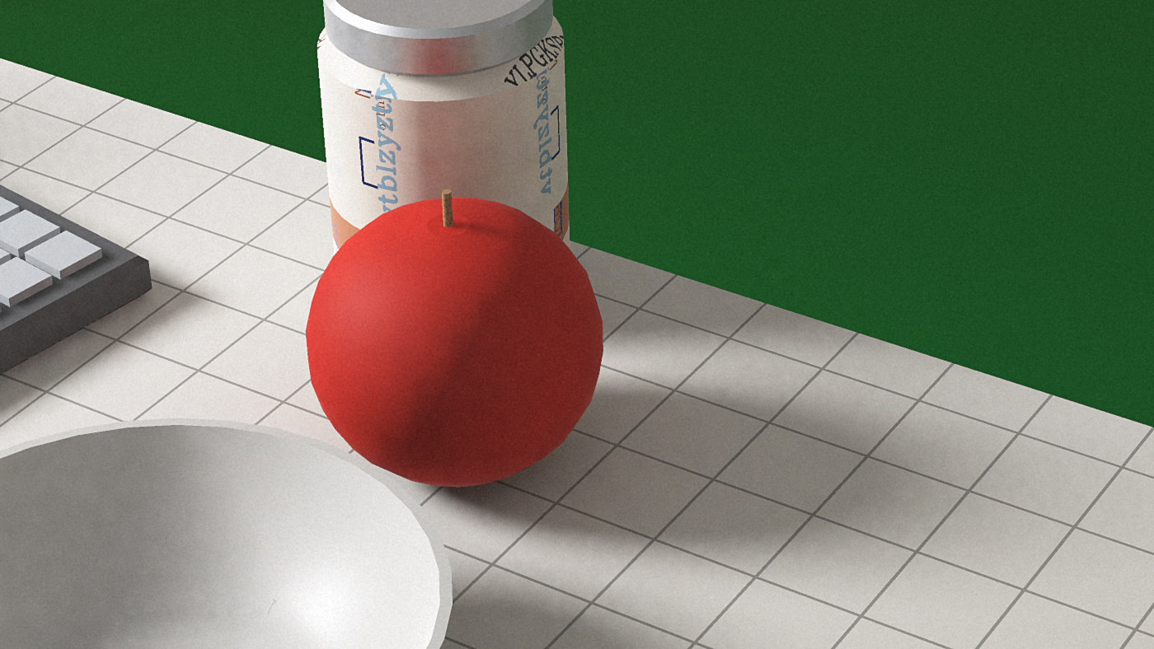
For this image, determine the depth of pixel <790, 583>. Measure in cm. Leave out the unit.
74.5
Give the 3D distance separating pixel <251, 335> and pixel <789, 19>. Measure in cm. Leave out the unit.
222.1
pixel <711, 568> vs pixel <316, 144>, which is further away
pixel <316, 144>
